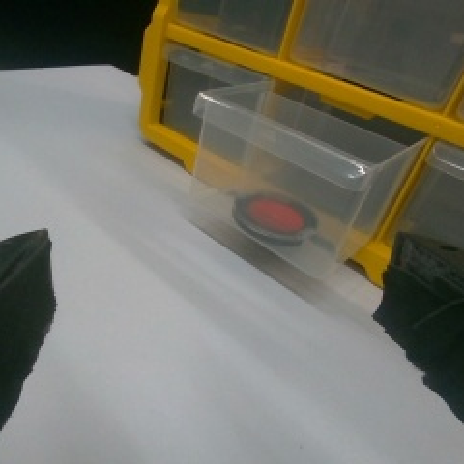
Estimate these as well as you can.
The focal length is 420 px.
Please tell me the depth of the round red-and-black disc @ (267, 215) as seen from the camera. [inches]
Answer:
Approximately 10.5 in
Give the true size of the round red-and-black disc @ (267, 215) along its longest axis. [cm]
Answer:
Approximately 5.5 cm
